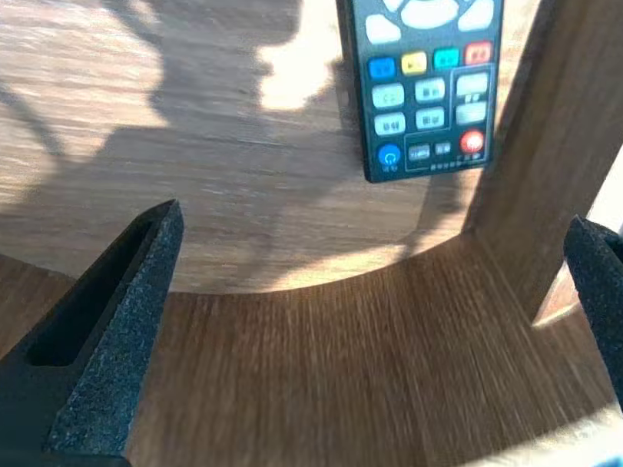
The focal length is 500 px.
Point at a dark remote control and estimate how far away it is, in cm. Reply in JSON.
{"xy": [428, 74], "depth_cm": 17.3}
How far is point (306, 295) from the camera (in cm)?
23.0
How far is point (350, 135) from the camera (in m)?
0.194
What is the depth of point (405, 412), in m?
0.168
